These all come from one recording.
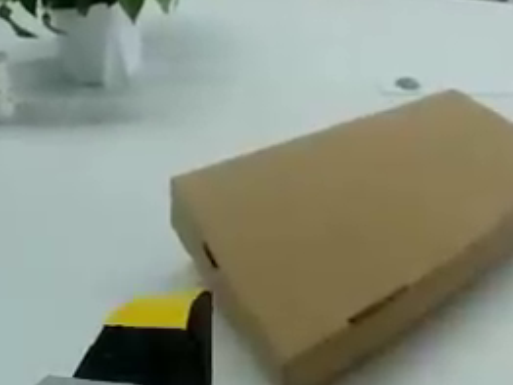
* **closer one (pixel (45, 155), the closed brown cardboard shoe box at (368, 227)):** The closed brown cardboard shoe box at (368, 227)
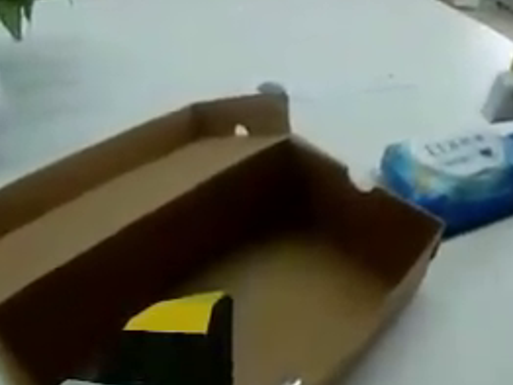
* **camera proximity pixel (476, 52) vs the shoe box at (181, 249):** The shoe box at (181, 249)
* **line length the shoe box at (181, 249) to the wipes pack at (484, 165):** 291 mm
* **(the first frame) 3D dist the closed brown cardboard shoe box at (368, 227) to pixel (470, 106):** 199 mm
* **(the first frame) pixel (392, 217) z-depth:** 253 mm
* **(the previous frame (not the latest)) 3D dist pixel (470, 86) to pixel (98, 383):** 646 mm
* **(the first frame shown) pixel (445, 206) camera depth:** 258 mm
